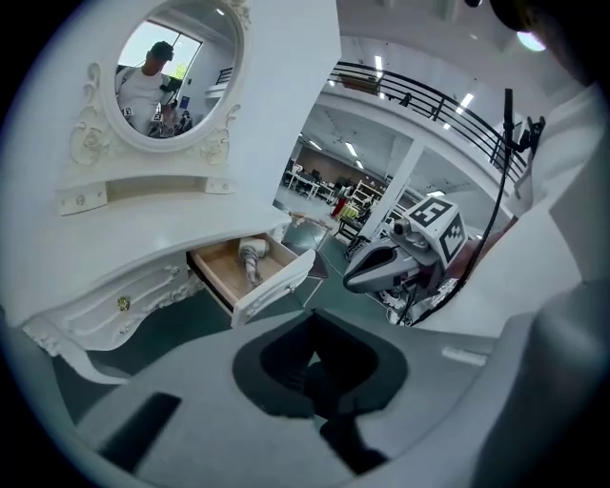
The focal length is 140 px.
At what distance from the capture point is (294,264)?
500 millimetres

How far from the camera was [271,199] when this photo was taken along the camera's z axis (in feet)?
3.96

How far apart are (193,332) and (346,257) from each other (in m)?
2.42

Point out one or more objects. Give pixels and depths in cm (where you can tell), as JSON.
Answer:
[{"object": "white hair dryer", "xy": [251, 259], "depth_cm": 48.9}, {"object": "oval mirror", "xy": [168, 76]}]

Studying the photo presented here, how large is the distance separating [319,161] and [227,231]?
5.73 metres

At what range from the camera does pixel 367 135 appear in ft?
10.00

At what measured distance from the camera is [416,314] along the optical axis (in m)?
2.01

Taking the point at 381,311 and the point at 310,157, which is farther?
the point at 310,157

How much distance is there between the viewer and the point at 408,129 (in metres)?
1.76

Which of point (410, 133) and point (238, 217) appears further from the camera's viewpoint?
point (410, 133)

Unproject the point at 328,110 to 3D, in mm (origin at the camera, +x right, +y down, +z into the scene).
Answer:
(474, -3171, 2667)

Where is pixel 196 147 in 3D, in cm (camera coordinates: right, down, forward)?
(-48.4, -41.8, 46.1)

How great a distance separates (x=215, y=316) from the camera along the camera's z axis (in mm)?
837

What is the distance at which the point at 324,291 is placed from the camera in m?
1.62

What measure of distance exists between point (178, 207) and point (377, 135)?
4018 millimetres

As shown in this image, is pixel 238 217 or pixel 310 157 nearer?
pixel 238 217

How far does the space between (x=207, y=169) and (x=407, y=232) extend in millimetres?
764

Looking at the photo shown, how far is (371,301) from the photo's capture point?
5.984 ft
